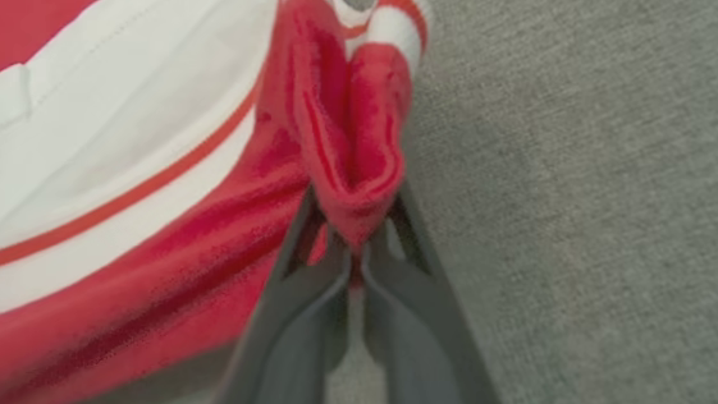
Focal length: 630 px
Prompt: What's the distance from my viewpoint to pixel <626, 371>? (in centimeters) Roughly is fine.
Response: It's roughly 12 cm from the lens.

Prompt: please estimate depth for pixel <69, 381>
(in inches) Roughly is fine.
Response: The camera is 6 in from pixel <69, 381>.

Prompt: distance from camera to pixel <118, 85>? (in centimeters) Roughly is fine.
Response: Approximately 18 cm.

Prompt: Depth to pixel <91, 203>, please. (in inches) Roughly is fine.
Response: 6 in.

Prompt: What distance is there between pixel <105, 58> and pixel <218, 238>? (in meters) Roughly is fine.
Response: It comes to 0.08 m.

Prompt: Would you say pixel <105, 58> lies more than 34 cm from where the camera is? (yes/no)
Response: no

